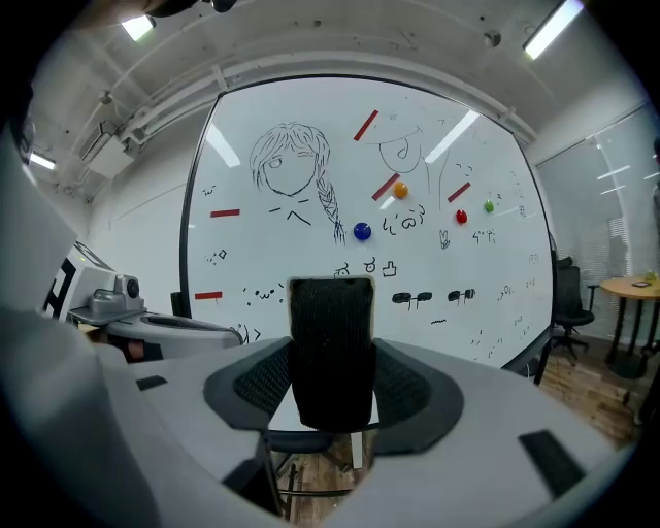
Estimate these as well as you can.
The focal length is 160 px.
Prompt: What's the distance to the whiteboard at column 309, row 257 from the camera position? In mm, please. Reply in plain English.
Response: The z-distance from the camera to the whiteboard at column 309, row 257 is 248 mm.

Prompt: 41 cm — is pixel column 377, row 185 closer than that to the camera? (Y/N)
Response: Y.

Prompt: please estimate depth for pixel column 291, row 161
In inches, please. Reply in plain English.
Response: From where the picture was taken, pixel column 291, row 161 is about 10.1 in away.

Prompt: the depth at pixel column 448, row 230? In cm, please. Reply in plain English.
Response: The estimated depth of pixel column 448, row 230 from the camera is 26.6 cm.

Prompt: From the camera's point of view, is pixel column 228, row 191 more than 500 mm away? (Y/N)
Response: N.

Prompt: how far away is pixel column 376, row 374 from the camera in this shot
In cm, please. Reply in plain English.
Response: The estimated depth of pixel column 376, row 374 from the camera is 7.8 cm.

